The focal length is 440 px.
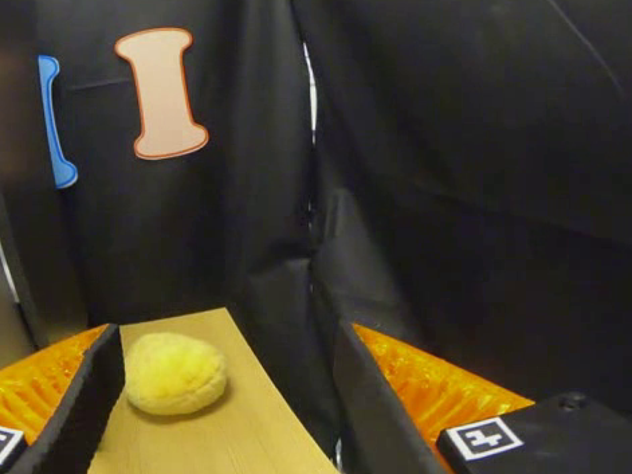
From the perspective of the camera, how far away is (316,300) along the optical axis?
110.0cm

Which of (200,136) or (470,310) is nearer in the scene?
(470,310)

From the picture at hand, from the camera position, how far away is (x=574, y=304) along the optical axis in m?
0.493

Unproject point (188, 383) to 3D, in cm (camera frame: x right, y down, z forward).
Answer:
(-17.8, 26.0, 60.6)

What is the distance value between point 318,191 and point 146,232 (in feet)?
1.392

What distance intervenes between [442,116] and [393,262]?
1.266 feet

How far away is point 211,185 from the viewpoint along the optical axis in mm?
989

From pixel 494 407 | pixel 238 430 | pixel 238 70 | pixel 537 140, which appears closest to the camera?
pixel 494 407

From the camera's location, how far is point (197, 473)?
50.6 cm

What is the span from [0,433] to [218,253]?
1.006 meters

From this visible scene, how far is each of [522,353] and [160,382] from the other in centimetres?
54.3

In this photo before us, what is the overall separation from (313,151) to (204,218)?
0.318 m

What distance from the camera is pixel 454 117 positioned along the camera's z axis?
579 mm

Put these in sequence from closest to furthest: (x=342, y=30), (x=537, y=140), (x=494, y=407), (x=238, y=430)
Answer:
1. (x=494, y=407)
2. (x=537, y=140)
3. (x=238, y=430)
4. (x=342, y=30)

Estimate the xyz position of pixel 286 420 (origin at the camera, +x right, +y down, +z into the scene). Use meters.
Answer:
(-0.030, 0.326, 0.615)

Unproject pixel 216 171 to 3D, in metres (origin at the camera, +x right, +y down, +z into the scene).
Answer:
(-0.234, -0.174, 0.988)

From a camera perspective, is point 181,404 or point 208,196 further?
point 208,196

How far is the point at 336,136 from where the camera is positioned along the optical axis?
93.2cm

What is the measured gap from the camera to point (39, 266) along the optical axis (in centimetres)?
42.7

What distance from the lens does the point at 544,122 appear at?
0.451 metres

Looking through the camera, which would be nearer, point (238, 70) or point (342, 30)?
point (342, 30)

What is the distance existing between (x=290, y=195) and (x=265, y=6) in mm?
522

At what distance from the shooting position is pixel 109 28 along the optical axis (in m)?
0.760
